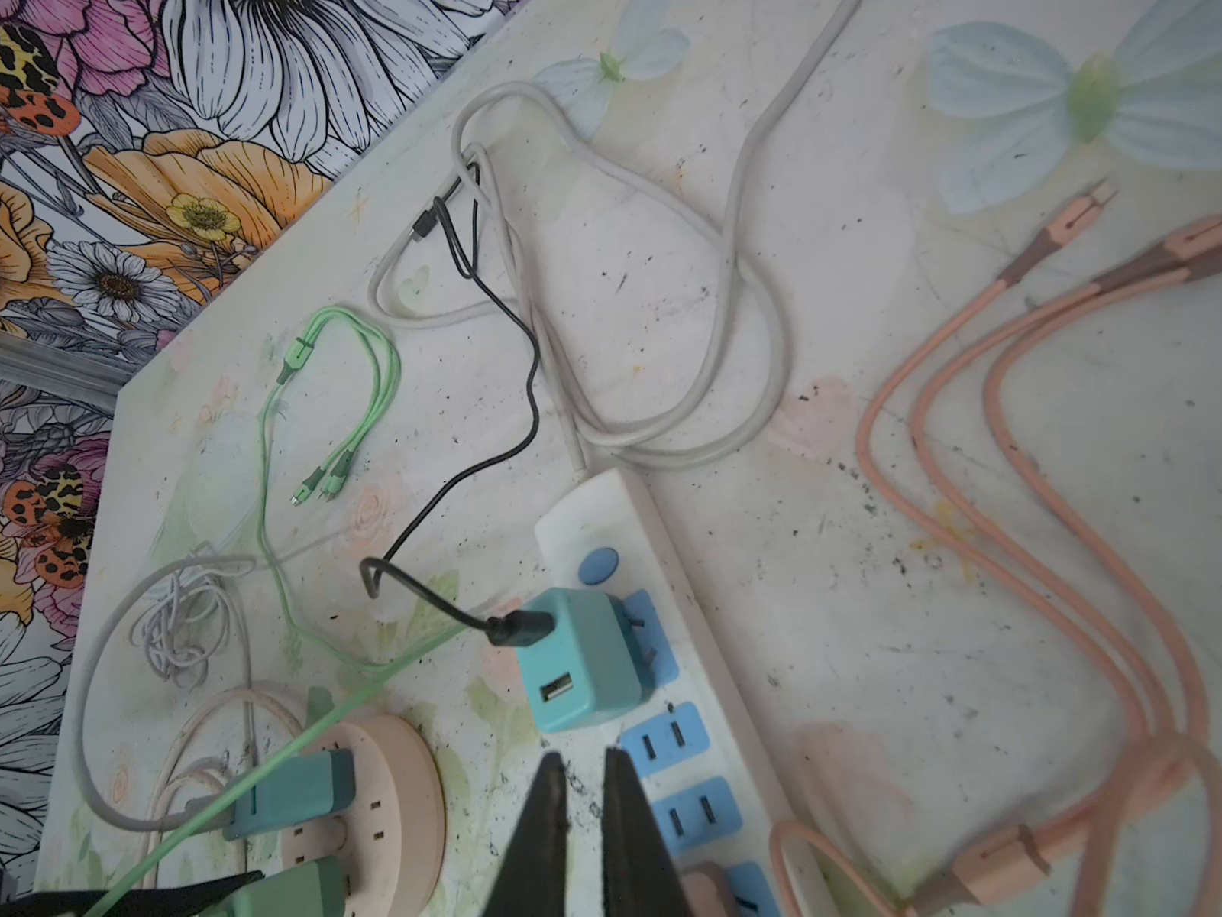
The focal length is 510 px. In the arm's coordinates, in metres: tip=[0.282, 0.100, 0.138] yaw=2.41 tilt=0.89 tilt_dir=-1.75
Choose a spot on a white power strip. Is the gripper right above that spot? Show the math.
White power strip: pixel (664, 556)
Going straight down, the gripper lands at: (752, 702)
Gap right in the image ≈ -0.028 m
Gap up in the image ≈ 0.053 m
Image right, in the arm's axes = (cos(yaw), sin(yaw)) = (cos(2.41), sin(2.41)) = (-0.744, 0.668)
Image up, in the arm's axes = (-sin(yaw), cos(yaw)) = (-0.668, -0.744)
Move = gap right × image right + gap up × image up = -0.028 × (-0.744, 0.668) + 0.053 × (-0.668, -0.744) = (-0.015, -0.058) m
Goal = tip + move = (0.282, 0.100) + (-0.015, -0.058) = (0.267, 0.042) m
Distance to move = √((-0.015)² + (-0.058)²) = 0.060 m
Lined up (within 0.02 m)? 0.060 ≥ 0.02, so no
